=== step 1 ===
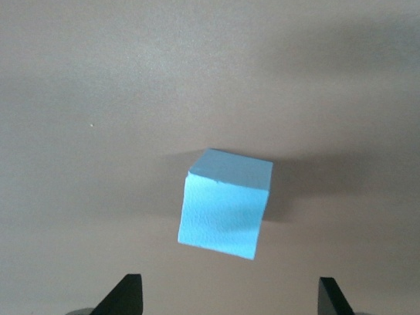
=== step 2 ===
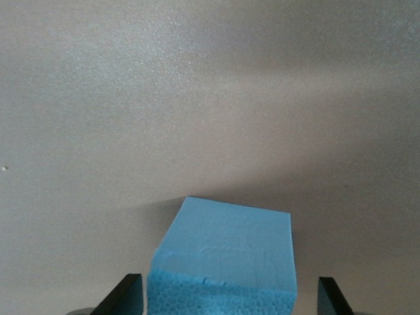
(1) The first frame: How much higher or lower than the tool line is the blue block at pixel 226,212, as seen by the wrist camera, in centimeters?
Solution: Up: 3.5 cm
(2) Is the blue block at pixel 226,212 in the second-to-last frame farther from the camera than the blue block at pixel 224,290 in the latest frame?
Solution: Yes
